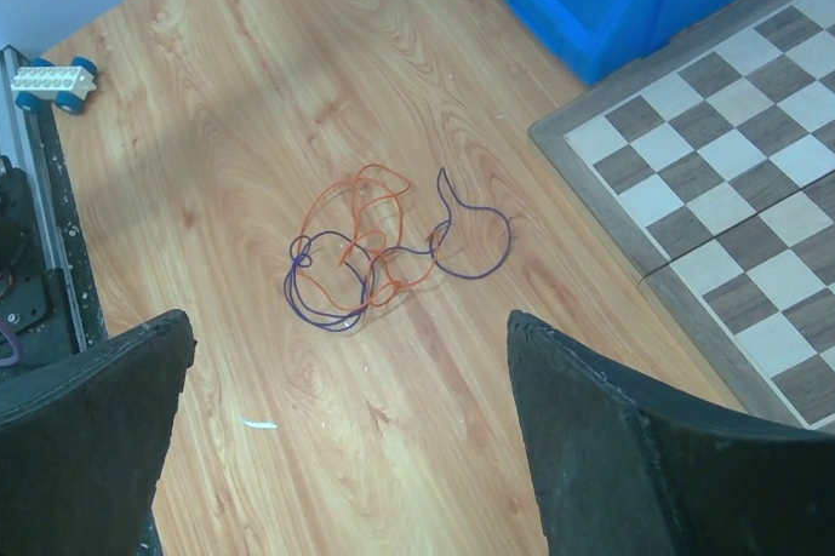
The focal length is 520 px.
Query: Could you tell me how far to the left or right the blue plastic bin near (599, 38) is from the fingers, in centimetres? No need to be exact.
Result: right by 17
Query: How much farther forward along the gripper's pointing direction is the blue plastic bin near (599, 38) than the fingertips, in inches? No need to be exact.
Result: 11
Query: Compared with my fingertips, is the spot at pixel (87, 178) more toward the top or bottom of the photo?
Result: top
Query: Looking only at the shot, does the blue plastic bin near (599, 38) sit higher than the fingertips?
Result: yes
